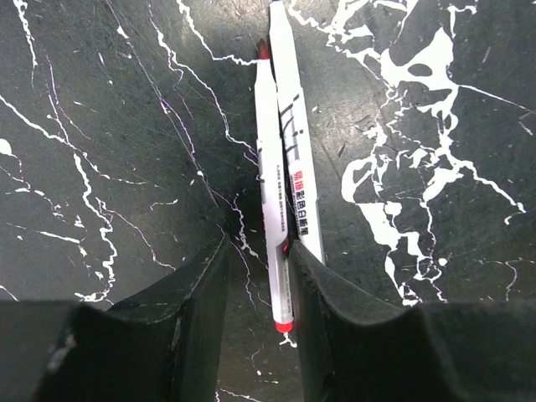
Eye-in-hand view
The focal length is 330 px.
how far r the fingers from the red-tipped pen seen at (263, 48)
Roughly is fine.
8 cm
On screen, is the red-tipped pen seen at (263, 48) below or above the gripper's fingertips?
above
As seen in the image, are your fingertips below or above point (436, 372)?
above
